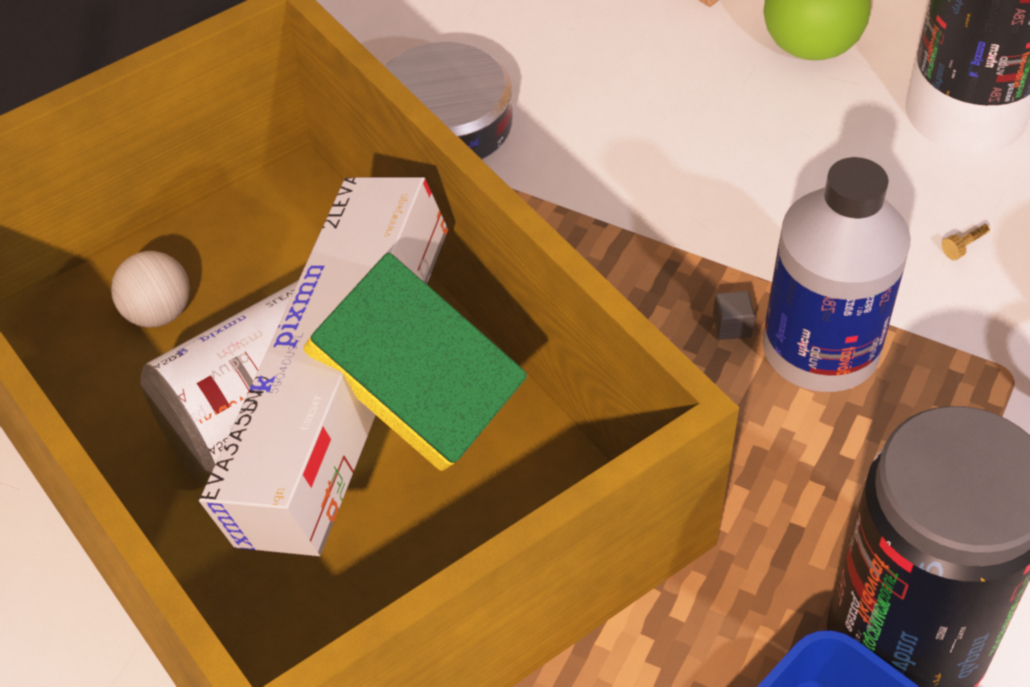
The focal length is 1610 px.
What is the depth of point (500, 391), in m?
0.75
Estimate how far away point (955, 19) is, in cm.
92.7
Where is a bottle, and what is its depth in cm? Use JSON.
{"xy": [836, 280], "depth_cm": 80.9}
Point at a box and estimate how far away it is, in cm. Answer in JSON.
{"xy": [306, 398], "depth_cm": 73.4}
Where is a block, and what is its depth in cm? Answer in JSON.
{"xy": [733, 315], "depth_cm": 89.0}
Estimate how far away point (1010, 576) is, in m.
0.67
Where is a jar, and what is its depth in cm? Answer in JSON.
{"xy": [939, 546], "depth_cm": 65.7}
